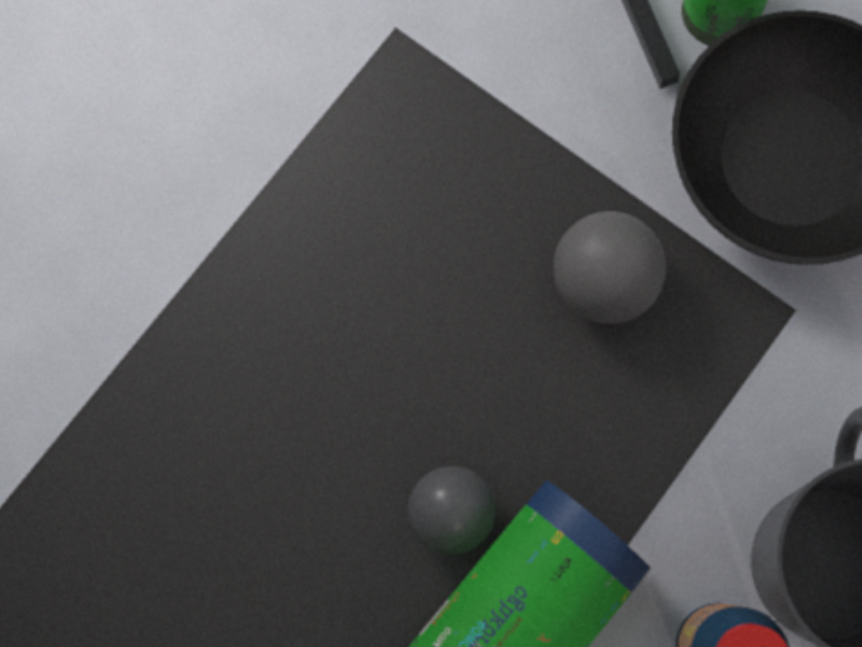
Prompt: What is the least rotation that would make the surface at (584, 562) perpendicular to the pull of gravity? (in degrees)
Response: 11

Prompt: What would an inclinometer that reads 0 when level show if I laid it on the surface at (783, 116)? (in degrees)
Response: 0

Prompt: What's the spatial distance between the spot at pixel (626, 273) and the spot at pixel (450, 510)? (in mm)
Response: 141

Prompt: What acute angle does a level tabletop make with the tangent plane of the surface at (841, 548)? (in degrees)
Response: 0

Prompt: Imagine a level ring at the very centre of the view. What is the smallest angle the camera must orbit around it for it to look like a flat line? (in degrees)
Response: 78

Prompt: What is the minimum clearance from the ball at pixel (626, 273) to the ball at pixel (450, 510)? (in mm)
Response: 94

